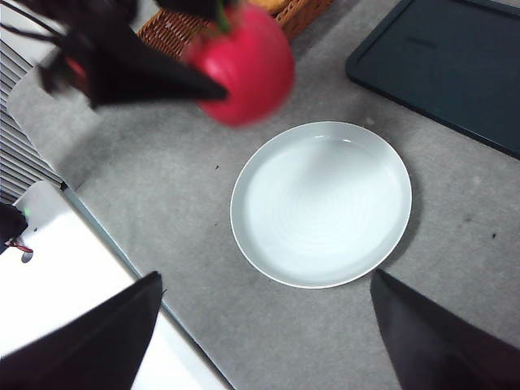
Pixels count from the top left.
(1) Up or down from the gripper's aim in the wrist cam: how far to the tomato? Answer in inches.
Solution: Up by 2.6 inches.
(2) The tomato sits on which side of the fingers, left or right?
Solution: Left.
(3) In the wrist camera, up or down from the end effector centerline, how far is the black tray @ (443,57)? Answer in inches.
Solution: Up by 2.6 inches.
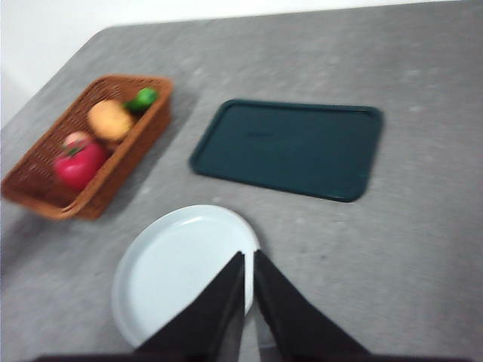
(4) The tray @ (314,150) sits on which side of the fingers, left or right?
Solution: Right.
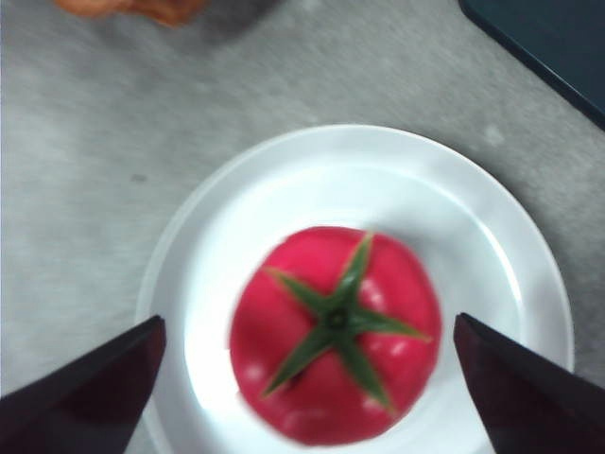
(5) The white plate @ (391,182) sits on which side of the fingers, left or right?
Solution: Right.
